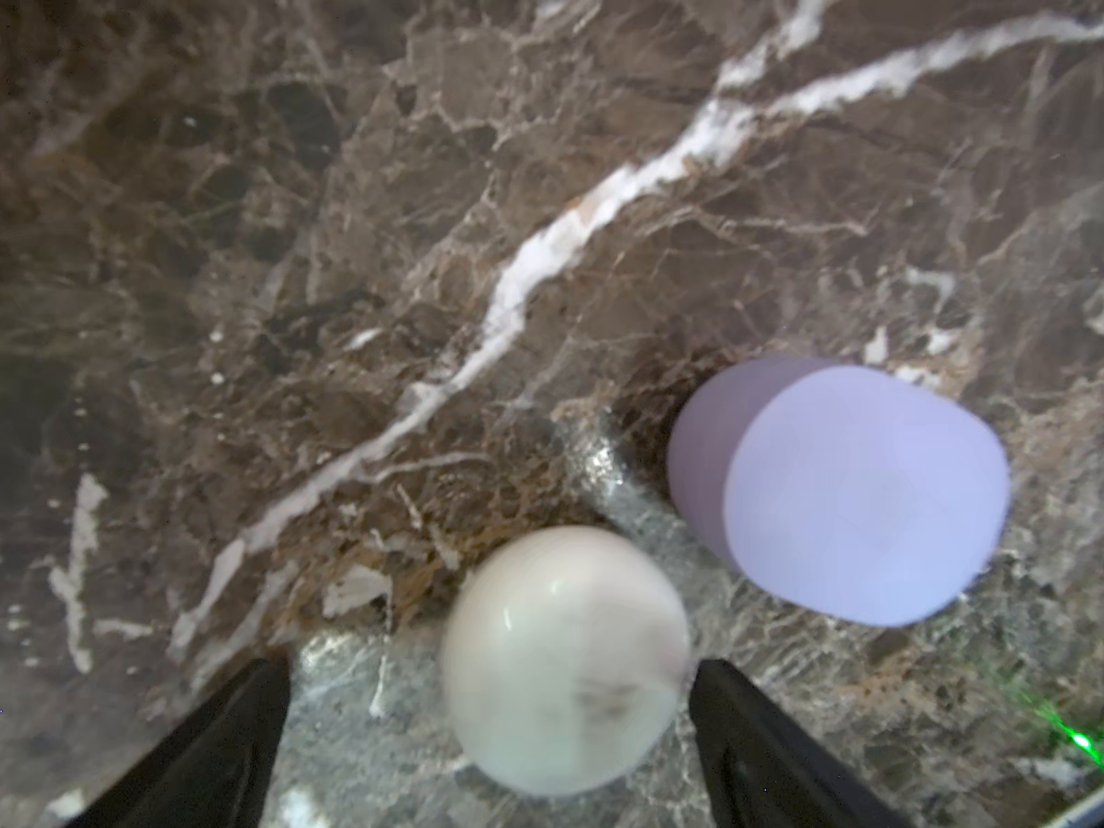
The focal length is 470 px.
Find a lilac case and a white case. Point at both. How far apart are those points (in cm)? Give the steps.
Lilac case: at (840, 493), depth ≈ 8.0 cm
White case: at (561, 659), depth ≈ 8.3 cm
Offset in the image plane ≈ 5.5 cm
Depth offset = 8.3 - 8.0 = 0.3 cm
Distance = sqrt(offset in the image plane^2 + depth offset^2) = sqrt(5.5^2 + 0.3^2) = 5.5 cm
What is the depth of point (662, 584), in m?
0.085
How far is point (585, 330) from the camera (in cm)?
9.2
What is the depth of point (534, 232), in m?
0.087
